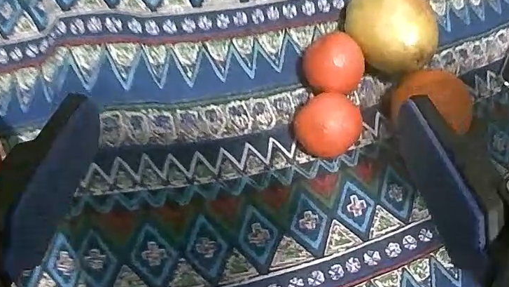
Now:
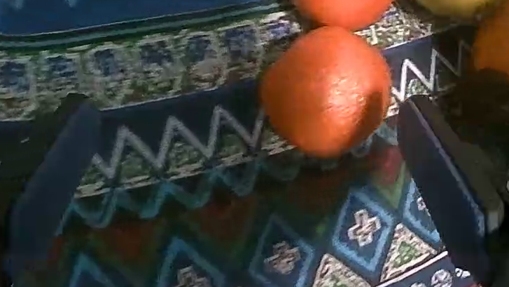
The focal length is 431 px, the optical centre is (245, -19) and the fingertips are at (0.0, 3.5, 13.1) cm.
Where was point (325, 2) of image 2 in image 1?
[326, 80]
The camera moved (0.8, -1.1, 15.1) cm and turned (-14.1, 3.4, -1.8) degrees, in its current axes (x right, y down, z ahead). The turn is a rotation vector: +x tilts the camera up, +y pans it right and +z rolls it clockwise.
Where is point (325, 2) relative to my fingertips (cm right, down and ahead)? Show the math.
Same point in image 1: (326, 80)
Lens distortion: small
Without the rotation = (326, 80) rotated by (14.1, -3.4, 1.8) degrees = (297, -26)
Disparity in x = 297 - 325 = -28 px
Pixels from centre = 297 - 245 = 52 px
Depth = (focal length × move right - pixels from centre × move ahead) / disparity = (431 × 0.8 - 52 × 15.1) / (-28) = (344.8 - 785.2) / (-28) = -440.4 / (-28) = 15.7 cm
Right of the camera = (x - centre x) × depth / focal length = (325 - 245) × 15.7 / 431 = 2.9 cm
Down from the camera = (y - centre y) × depth / focal length = (2 - (-19)) × 15.7 / 431 = 0.8 cm
Offset = (right, down, depth) - fingertips = (2.9, 0.8, 15.7) - (0.0, 3.5, 13.1) = (2.9, -2.7, 2.6) cm
Between the fingers? no
